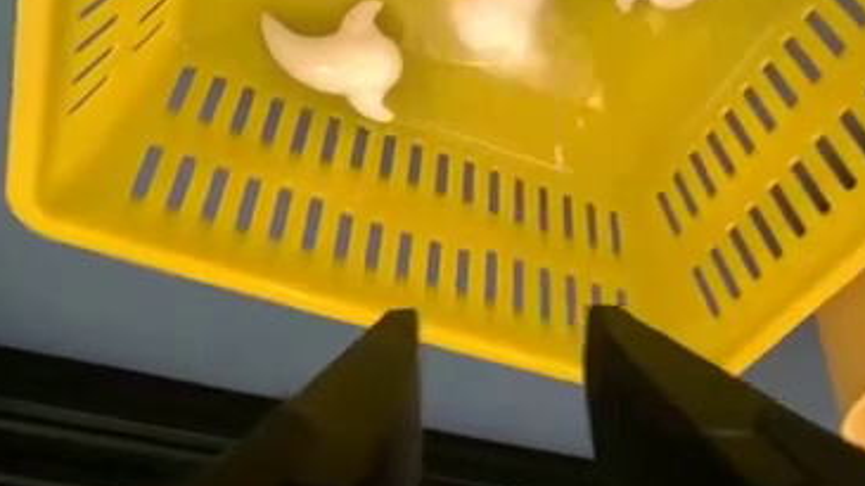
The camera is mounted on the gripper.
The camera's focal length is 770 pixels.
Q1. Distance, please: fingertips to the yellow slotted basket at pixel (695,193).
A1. It measures 9.4cm.

